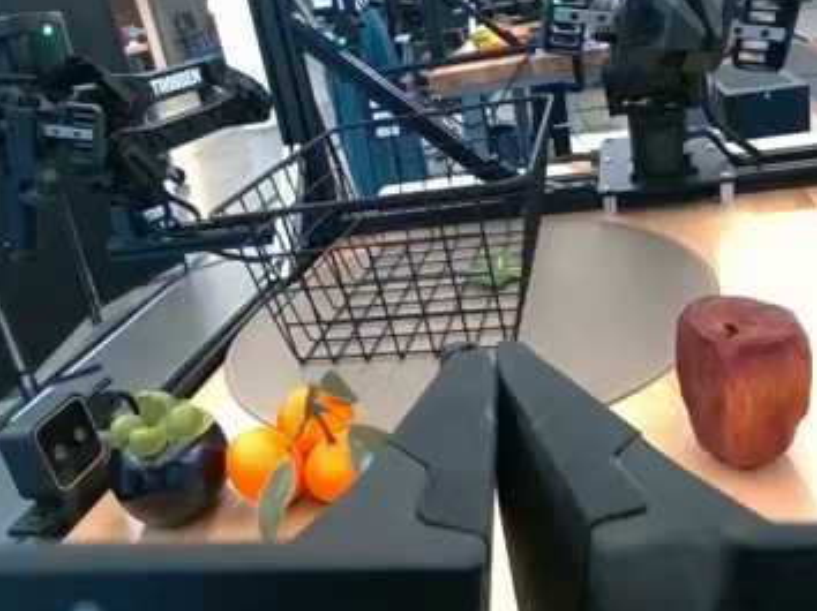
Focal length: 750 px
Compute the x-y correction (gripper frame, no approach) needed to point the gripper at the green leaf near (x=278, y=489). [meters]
0.082 m left / 0.181 m down.
